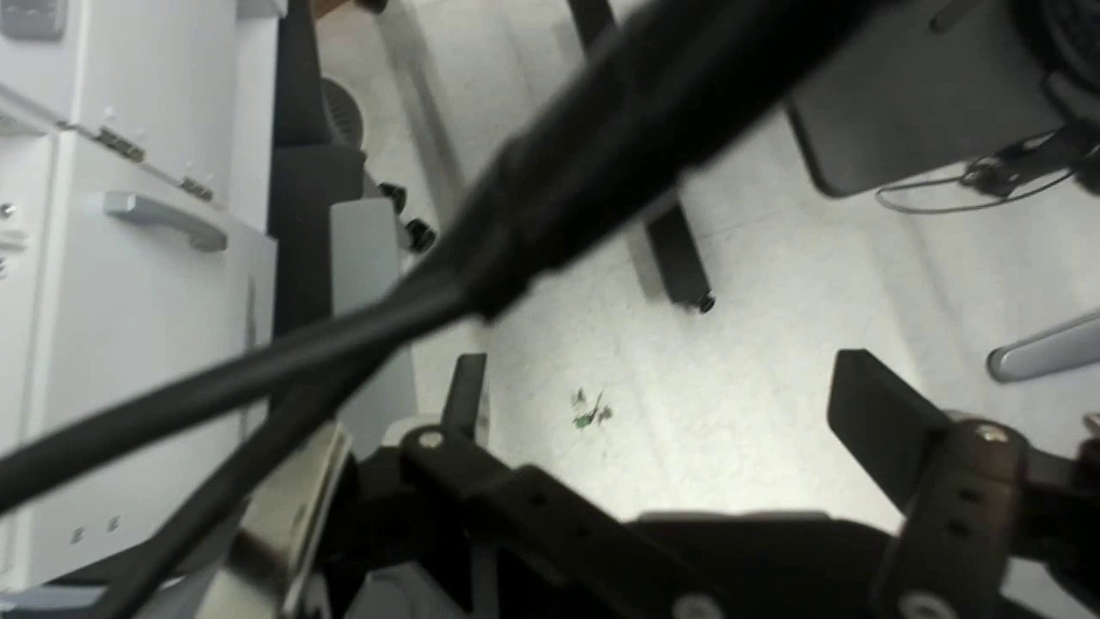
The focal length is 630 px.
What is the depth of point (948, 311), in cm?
120.3
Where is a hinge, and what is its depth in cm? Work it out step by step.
Position in the image: (108, 138)
Endpoints: (99, 133), (143, 158)
Size in the image = sqrt((143 - 99)**2 + (158 - 133)**2) = 51 px
Actual size ~ 3.3 cm
Distance = focal length * actual size / size in the image = 630 * 3.3 / 51 = 40.8 cm
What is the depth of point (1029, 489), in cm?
10.7
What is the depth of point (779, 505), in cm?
116.4
